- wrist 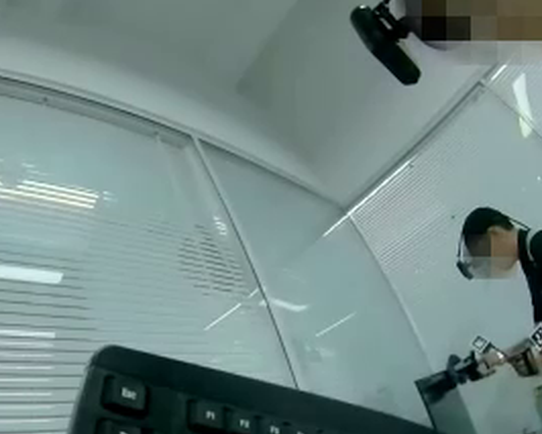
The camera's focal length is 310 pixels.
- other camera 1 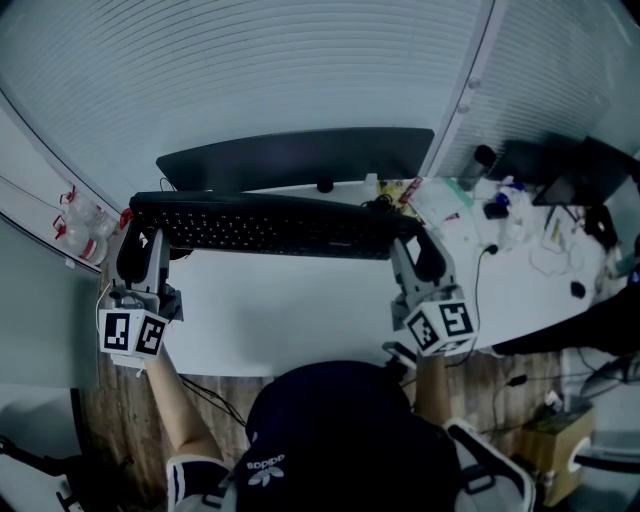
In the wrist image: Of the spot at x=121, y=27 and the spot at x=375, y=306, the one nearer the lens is the spot at x=375, y=306.
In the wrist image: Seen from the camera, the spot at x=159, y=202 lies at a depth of 89.0 centimeters.
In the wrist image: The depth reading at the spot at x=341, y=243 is 172.1 centimeters.
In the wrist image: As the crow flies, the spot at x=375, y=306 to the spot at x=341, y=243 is 36.3 centimeters.
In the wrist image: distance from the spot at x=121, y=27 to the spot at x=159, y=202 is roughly 168.8 centimeters
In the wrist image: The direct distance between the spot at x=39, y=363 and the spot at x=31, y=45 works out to 139.9 centimeters.
